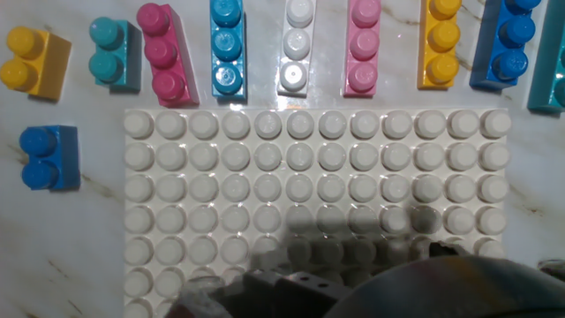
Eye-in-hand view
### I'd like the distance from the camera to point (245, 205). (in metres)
0.402 metres

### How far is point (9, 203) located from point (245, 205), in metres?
0.253 metres

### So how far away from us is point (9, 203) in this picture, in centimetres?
42.3 centimetres

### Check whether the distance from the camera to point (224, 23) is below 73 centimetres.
Yep

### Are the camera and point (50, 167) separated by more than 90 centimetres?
Nope

